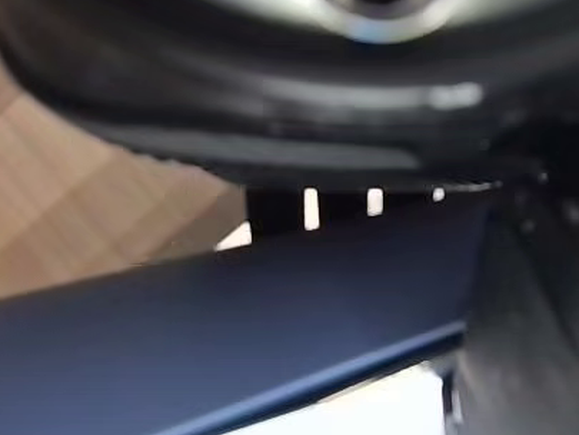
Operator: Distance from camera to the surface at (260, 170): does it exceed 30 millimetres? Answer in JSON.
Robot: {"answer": true}
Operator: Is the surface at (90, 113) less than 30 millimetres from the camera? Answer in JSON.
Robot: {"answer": false}
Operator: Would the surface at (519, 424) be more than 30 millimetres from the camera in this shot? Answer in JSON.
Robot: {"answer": true}
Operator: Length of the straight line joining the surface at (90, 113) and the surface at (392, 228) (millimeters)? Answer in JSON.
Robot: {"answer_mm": 51}
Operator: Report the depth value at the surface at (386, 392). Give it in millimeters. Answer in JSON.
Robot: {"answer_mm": 71}
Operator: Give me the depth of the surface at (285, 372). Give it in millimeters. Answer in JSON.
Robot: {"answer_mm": 71}
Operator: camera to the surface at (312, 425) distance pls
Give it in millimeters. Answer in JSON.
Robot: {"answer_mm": 72}
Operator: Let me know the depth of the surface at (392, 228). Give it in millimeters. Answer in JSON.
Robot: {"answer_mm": 82}
